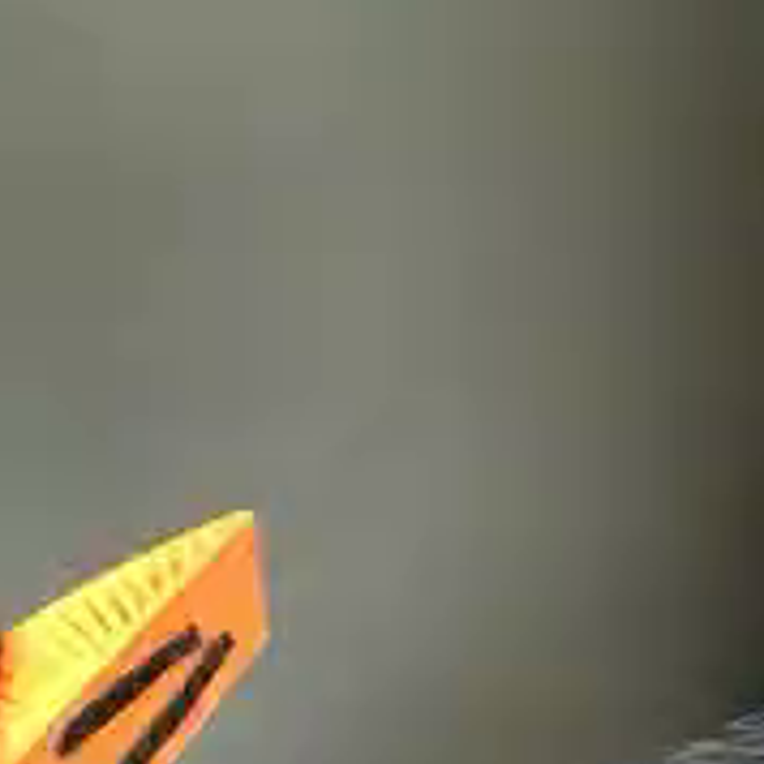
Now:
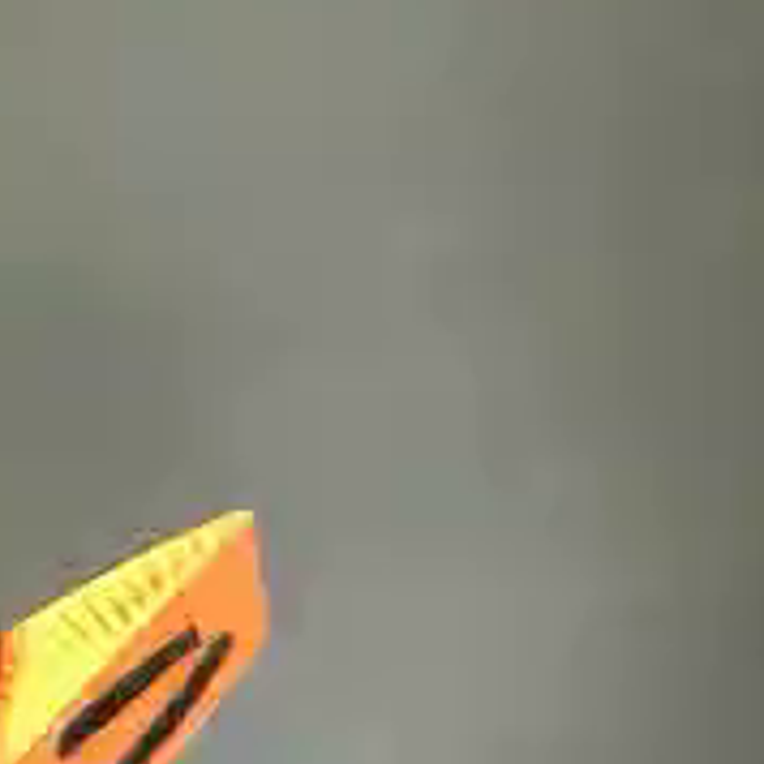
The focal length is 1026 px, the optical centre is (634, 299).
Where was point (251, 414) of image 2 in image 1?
[147, 131]
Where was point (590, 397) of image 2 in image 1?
[413, 156]
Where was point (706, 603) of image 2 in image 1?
[540, 366]
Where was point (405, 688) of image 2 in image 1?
[287, 398]
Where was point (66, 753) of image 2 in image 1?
on the gripper
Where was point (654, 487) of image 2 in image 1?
[479, 247]
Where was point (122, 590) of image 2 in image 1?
on the gripper
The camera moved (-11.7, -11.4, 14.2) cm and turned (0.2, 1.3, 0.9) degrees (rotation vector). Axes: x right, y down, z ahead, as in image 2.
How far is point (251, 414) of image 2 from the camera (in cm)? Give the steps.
Same point in image 1: (147, 131)
Lens distortion: small
Without the rotation = (147, 131) rotated by (-0.2, -1.3, -0.9) degrees = (116, 141)
Disparity in y = 141 - 414 = -273 px
Pixels from centre = 141 - 299 = -158 px
Depth = (focal length × move down - pixels from centre × move ahead) / disparity = (1026 × (-11.4) - (-158) × 14.2) / (-273) = (-11696.4 - (-2243.6)) / (-273) = -9452.8 / (-273) = 34.6 cm
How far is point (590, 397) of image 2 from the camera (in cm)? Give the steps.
Same point in image 1: (413, 156)
Lens distortion: small
Without the rotation = (413, 156) rotated by (-0.2, -1.3, -0.9) degrees = (386, 163)
Disparity in y = 163 - 397 = -234 px
Pixels from centre = 163 - 299 = -136 px
Depth = (focal length × move down - pixels from centre × move ahead) / disparity = (1026 × (-11.4) - (-136) × 14.2) / (-234) = (-11696.4 - (-1931.2)) / (-234) = -9765.2 / (-234) = 41.7 cm
